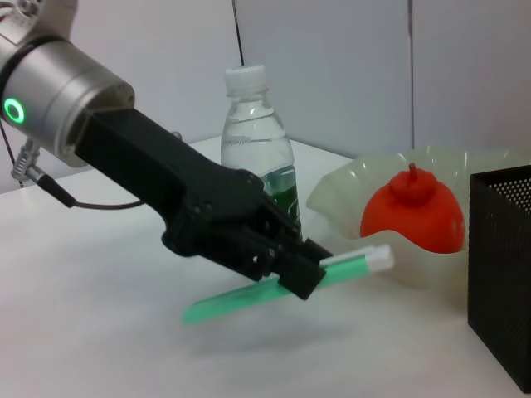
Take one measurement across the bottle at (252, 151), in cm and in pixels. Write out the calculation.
Physical size ≈ 5.7 cm
Edges: (221, 155), (291, 148)
Size in pixels = sqrt((291 - 221)^2 + (155 - 148)^2) = 70 px
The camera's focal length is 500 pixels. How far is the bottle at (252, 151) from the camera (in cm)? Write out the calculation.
Distance = focal length * physical size / size in pixels = 500 * 5.7 / 70 = 40.7 cm
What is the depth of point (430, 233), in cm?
40.6
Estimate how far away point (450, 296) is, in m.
0.384
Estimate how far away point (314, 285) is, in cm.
29.9
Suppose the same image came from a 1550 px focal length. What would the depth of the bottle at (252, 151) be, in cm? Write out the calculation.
Distance = focal length * physical size / size in pixels = 1550 * 5.7 / 70 = 126.2 cm
